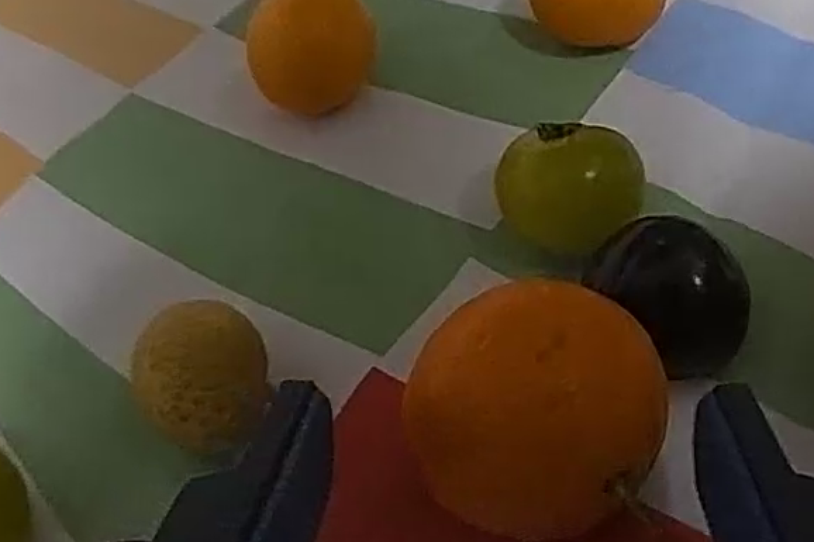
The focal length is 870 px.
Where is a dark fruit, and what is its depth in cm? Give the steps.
Position in the image: (666, 271)
Endpoints: (622, 228), (735, 353)
Size in the image = sqrt((735 - 622)**2 + (353 - 228)**2) = 169 px
Actual size ~ 3.0 cm
Depth = focal length * actual size / size in the image = 870 * 3.0 / 169 = 15.4 cm
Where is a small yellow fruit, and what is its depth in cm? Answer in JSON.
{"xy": [197, 359], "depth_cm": 13.8}
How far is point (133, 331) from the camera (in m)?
0.17
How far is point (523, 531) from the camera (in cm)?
11.8
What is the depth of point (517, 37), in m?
0.23
